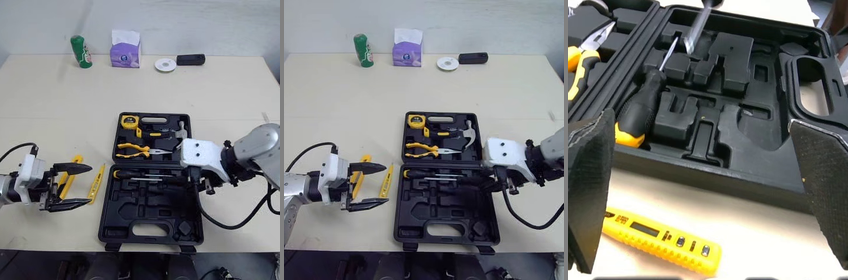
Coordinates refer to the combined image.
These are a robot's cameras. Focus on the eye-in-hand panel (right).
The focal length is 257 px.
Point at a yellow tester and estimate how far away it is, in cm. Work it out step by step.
Position in the image: (660, 236)
Edge pixels: (656, 256), (668, 225)
Size in pixels = √((668 − 656)² + (256 − 225)²) = 33 px
Physical size ≈ 1.9 cm
Depth = focal length × physical size ÷ size in pixels = 257 × 1.9 ÷ 33 = 14.8 cm
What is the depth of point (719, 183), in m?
0.166
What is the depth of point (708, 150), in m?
0.197
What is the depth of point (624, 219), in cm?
16.3
